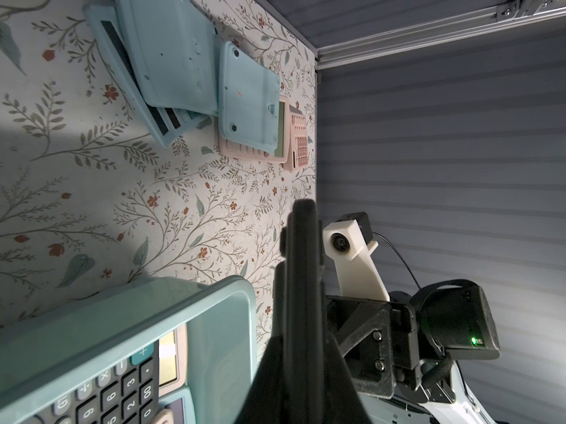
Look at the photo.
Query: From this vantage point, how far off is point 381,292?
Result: approximately 22.2 cm
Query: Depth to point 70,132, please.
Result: approximately 23.0 cm
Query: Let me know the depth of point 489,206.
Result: approximately 54.1 cm
